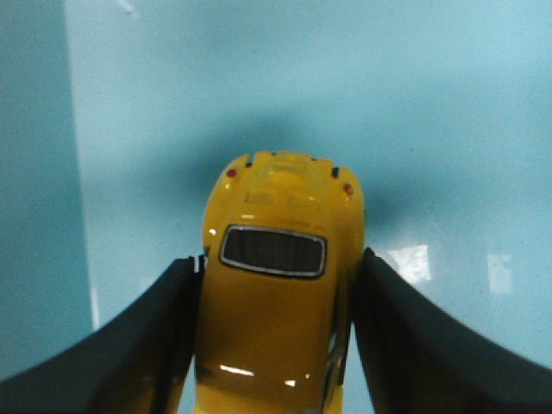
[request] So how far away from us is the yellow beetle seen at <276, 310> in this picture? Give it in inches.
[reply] I'd say 3.9 in.
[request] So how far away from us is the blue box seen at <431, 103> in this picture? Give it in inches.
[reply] I'd say 7.6 in.
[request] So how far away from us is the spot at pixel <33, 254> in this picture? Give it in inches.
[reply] I'd say 6.5 in.
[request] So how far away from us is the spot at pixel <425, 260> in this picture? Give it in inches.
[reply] I'd say 7.7 in.
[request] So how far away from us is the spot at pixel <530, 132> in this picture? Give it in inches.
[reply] I'd say 7.5 in.
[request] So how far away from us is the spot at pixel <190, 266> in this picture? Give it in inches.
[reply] I'd say 4.4 in.
